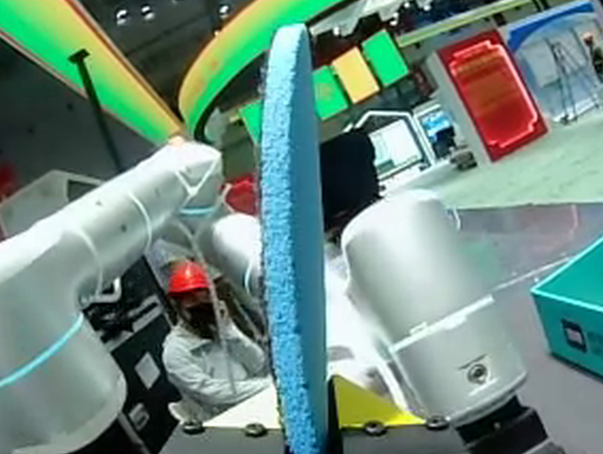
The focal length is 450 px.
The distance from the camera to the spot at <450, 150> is 817 cm.
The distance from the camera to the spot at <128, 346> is 227 cm.
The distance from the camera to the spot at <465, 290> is 32 cm.
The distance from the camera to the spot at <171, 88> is 879 cm.
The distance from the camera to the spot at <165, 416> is 219 cm.
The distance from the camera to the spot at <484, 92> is 741 cm.
